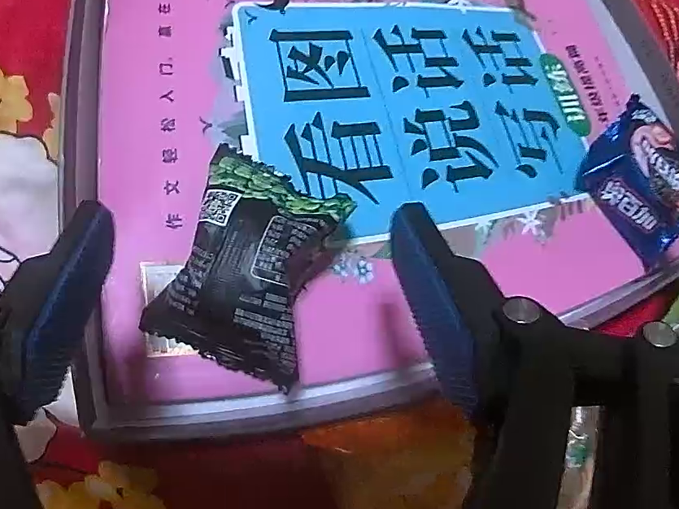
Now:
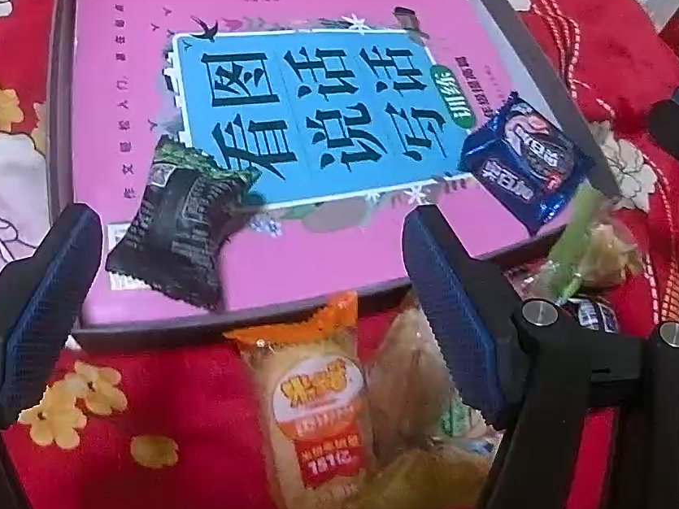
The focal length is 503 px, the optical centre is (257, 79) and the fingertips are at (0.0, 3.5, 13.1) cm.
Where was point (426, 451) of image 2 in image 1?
out of view
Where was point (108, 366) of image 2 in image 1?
[143, 466]
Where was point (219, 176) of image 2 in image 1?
[301, 209]
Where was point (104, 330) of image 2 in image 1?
[139, 433]
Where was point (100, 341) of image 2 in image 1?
[134, 444]
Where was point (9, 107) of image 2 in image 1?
[14, 101]
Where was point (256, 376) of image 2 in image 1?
[342, 489]
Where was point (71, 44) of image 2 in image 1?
[101, 12]
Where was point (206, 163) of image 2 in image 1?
[281, 188]
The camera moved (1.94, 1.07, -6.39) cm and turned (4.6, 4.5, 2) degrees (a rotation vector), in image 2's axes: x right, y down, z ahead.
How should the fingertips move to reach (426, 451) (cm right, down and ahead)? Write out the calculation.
In image 1: out of view, so can't triangulate
Estimated depth ≈ 11.6 cm
Right of the camera ≈ 5.2 cm
Down from the camera ≈ 11.4 cm
From the fingertips = (right, down, depth) - fingertips = (5.2, 11.4, 11.6) - (0.0, 3.5, 13.1) = (5.2, 7.9, -1.5) cm
Between the fingers? no
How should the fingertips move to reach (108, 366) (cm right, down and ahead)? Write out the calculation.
In image 1: (143, 466)
Lens distortion: too large to triangulate
Estimated depth ≈ 16.2 cm
Right of the camera ≈ -5.6 cm
Down from the camera ≈ 10.9 cm
From the fingertips = (right, down, depth) - fingertips = (-5.6, 10.9, 16.2) - (0.0, 3.5, 13.1) = (-5.6, 7.4, 3.1) cm
Between the fingers? no
